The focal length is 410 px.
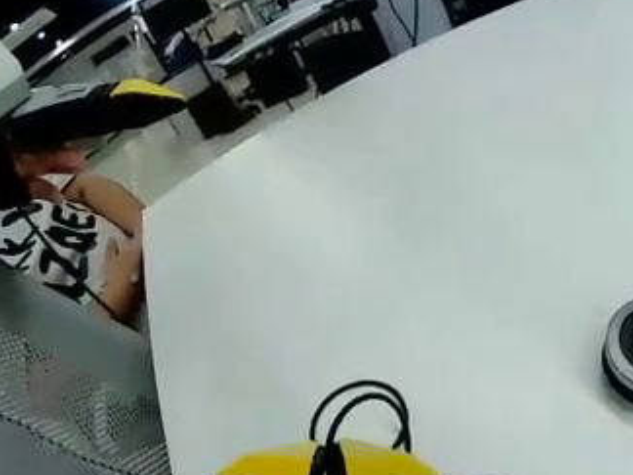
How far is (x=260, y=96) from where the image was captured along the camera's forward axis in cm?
364.7

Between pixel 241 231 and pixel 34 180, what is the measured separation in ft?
0.583

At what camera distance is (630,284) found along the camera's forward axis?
145 millimetres

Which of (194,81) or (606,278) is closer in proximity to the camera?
(606,278)

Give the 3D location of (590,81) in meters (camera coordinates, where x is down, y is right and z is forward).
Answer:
(-0.143, 0.248, 0.294)

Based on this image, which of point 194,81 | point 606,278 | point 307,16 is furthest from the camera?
point 194,81

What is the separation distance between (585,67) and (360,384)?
1.213 feet

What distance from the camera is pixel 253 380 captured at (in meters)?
0.205

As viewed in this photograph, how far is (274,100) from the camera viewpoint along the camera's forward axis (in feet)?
11.882

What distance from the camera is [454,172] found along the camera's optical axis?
0.274 meters

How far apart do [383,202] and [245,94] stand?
12.535ft

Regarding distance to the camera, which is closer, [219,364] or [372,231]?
[219,364]

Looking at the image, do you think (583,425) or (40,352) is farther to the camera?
(40,352)

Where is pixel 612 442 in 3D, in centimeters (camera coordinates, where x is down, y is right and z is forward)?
(7.0, 10.2, 10.2)

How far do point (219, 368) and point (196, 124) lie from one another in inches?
151.35

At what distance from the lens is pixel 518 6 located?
1.969ft

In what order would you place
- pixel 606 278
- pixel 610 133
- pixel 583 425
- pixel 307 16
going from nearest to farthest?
pixel 583 425, pixel 606 278, pixel 610 133, pixel 307 16

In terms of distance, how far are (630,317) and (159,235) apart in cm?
42.0

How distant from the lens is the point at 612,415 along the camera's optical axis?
11.0 centimetres

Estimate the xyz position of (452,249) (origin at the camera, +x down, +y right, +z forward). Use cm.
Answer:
(0.6, 7.4, 21.6)

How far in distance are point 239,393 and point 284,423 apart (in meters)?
0.036

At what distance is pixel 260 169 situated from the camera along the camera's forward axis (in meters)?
0.439

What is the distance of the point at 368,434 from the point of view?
0.500ft
